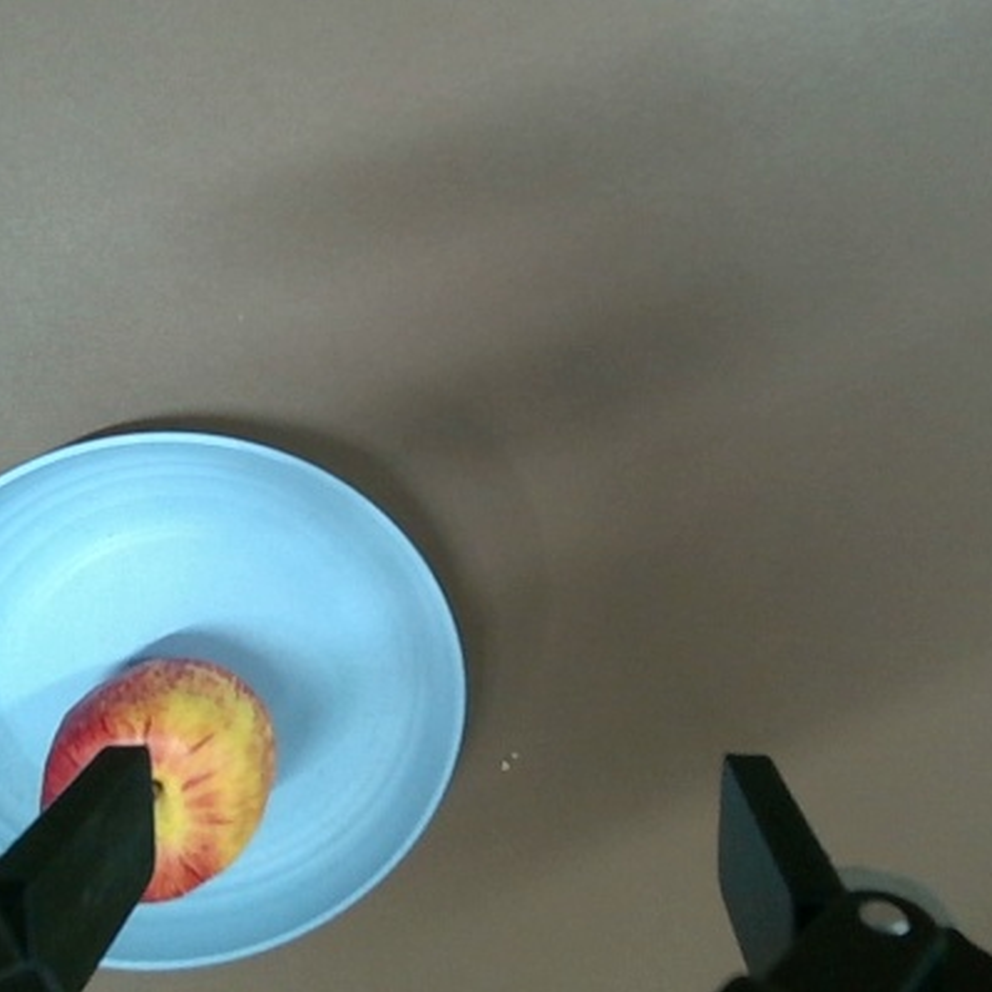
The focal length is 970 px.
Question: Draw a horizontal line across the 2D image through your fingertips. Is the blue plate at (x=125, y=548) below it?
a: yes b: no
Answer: b

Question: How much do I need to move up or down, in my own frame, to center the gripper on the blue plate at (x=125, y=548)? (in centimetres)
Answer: Up by 1.2 cm.

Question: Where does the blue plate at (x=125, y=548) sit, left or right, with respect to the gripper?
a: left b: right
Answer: a

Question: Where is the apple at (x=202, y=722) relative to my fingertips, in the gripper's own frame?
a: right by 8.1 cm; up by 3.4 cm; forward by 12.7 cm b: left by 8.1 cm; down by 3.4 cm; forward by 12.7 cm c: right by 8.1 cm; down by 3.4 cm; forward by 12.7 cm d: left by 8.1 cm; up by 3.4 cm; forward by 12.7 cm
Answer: b

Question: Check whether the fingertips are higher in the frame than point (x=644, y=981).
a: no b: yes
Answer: b

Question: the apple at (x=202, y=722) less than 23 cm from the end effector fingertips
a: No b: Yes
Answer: b

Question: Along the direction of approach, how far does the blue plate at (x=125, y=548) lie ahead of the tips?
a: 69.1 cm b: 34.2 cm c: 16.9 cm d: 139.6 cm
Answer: c

